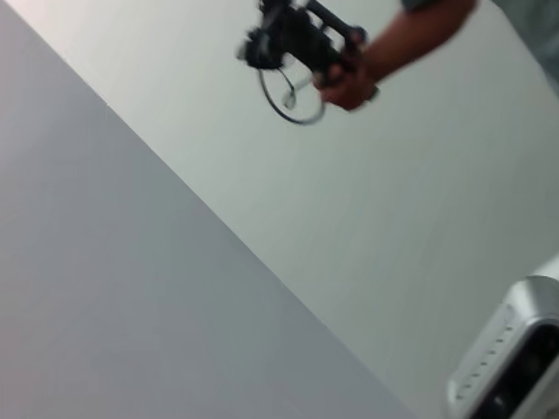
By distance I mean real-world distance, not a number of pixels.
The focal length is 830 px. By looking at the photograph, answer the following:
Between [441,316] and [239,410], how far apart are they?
6.039 ft

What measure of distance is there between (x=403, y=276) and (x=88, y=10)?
4.527ft

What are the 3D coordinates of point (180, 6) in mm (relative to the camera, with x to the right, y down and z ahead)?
(-327, -674, 2746)

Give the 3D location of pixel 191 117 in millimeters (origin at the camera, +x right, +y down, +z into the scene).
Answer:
(-290, -304, 2748)

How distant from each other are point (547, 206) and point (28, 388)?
2.025 metres

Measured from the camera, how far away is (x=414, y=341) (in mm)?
2615

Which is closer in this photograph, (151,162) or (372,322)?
(151,162)

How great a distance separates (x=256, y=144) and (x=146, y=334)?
188.8 cm

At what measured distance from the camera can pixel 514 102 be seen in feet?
8.455

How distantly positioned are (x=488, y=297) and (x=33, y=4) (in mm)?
1810

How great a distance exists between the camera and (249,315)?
34.01 inches

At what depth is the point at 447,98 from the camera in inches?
102.84

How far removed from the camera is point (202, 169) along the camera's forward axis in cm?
274.5

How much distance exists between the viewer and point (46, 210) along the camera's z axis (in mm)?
862

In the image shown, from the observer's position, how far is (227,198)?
2722 mm

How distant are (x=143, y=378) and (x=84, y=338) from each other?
7.2 centimetres

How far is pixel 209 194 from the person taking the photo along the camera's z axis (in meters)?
2.738

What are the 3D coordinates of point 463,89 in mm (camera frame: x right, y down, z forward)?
(573, -373, 2603)

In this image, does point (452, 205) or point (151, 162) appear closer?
point (151, 162)

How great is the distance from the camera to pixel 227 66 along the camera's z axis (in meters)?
2.719

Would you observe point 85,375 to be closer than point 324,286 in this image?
Yes
